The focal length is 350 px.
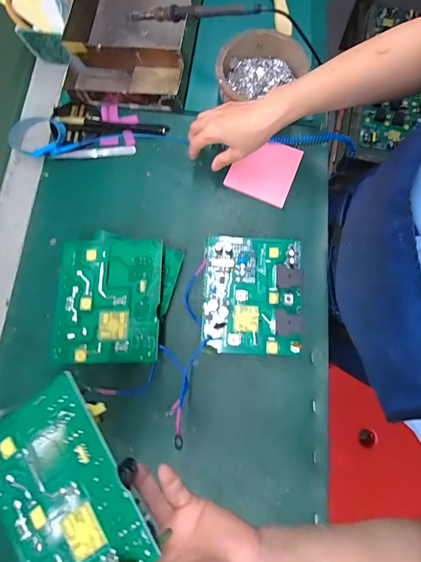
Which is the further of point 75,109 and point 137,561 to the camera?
point 75,109

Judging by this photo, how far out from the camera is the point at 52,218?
0.482 meters

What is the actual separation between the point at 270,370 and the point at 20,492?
254mm

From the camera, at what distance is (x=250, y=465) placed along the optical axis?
0.446 meters

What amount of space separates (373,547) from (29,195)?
51.7 centimetres

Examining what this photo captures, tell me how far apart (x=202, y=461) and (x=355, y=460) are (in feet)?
1.250

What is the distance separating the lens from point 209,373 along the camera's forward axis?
0.454 meters

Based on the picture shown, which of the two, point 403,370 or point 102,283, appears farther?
point 102,283

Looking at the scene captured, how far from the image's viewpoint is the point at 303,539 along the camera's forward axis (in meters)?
0.303

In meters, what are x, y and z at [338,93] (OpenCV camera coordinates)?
(0.134, -0.195, 0.316)

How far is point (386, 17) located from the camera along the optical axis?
867 mm

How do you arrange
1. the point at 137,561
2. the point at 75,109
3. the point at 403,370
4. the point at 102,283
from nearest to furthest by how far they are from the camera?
the point at 403,370, the point at 137,561, the point at 102,283, the point at 75,109

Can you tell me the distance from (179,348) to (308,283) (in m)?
0.178

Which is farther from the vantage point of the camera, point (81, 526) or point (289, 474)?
point (289, 474)

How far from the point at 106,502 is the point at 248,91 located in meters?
0.461

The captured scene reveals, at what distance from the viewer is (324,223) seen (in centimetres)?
45.1

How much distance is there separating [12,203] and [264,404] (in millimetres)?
413

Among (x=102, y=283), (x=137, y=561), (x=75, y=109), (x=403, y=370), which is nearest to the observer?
(x=403, y=370)

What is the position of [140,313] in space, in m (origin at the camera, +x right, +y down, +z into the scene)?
(-0.074, 0.027, 0.418)

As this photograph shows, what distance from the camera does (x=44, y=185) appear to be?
481mm

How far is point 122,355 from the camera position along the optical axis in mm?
416

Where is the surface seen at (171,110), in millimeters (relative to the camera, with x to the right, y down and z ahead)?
(-54, -246, 462)

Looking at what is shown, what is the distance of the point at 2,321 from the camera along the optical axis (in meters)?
0.479
